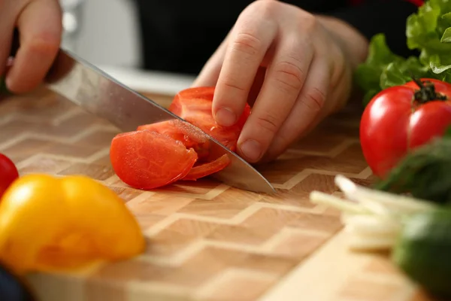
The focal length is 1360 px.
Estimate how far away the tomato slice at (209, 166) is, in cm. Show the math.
Edges: (182, 179), (229, 159)
True size ≈ 2.9 cm
Size in the image = √((229 - 182)² + (179 - 159)²) = 51 px
Distance = focal length × true size / size in the image = 1360 × 2.9 / 51 = 77.3 cm
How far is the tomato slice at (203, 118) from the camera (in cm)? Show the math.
Edges: (175, 95), (242, 128)
True size ≈ 4.3 cm
Size in the image = √((242 - 175)² + (128 - 95)²) = 75 px
Distance = focal length × true size / size in the image = 1360 × 4.3 / 75 = 78.0 cm
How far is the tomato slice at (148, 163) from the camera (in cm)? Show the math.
Edges: (110, 158), (197, 158)
True size ≈ 4.8 cm
Size in the image = 197 - 110 = 87 px
Distance = focal length × true size / size in the image = 1360 × 4.8 / 87 = 75.0 cm
